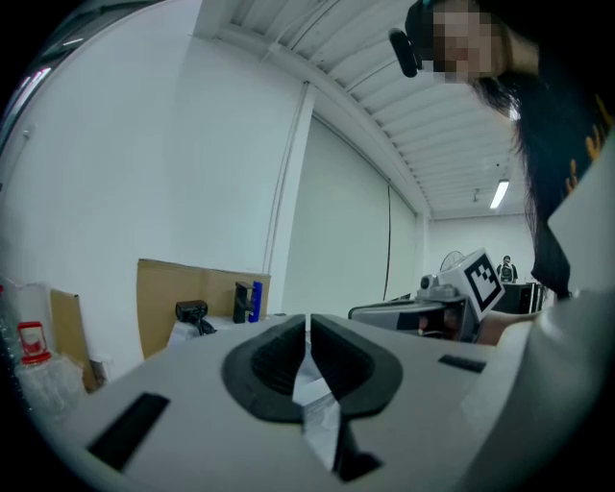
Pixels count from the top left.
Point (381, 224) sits 1.84 m from the camera.
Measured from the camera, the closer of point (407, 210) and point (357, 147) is point (357, 147).
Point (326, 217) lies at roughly 1.23 m from the camera.
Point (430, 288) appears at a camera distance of 0.16 m.
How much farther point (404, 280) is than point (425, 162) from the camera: 0.60 m.
